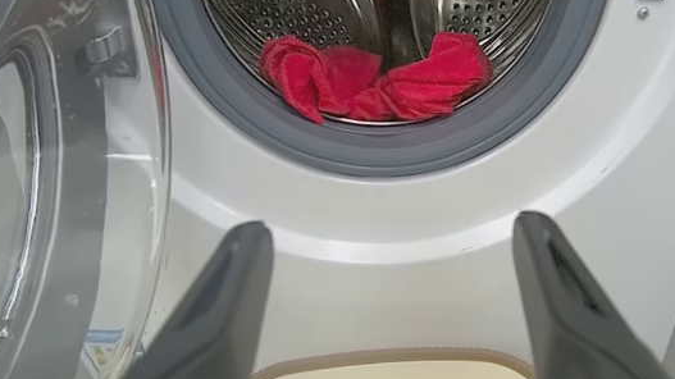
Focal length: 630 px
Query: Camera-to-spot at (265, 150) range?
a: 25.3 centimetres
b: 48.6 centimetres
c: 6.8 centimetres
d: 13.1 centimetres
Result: b: 48.6 centimetres
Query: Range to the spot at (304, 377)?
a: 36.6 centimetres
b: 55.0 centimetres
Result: b: 55.0 centimetres
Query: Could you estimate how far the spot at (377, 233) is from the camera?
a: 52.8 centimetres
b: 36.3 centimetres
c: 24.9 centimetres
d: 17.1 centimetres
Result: a: 52.8 centimetres
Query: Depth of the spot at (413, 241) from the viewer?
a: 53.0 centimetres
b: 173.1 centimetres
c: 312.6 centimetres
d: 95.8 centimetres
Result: a: 53.0 centimetres
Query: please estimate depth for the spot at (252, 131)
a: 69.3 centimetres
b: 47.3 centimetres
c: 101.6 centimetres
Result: b: 47.3 centimetres
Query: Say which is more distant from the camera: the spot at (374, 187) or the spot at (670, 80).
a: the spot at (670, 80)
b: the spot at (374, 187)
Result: b: the spot at (374, 187)
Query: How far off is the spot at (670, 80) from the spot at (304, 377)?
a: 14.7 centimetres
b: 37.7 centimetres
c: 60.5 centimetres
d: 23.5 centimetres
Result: b: 37.7 centimetres
